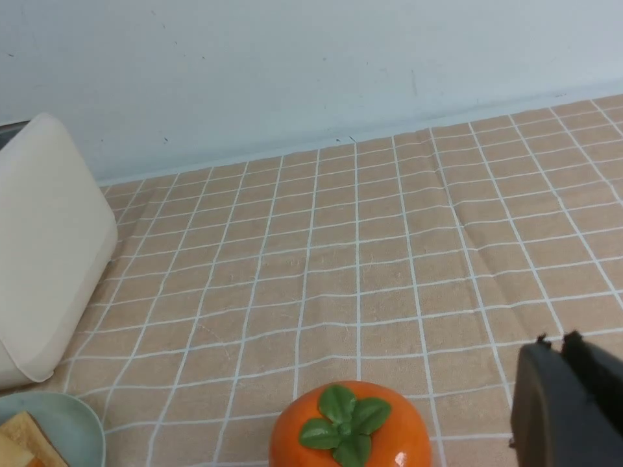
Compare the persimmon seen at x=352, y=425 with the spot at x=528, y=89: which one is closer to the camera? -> persimmon seen at x=352, y=425
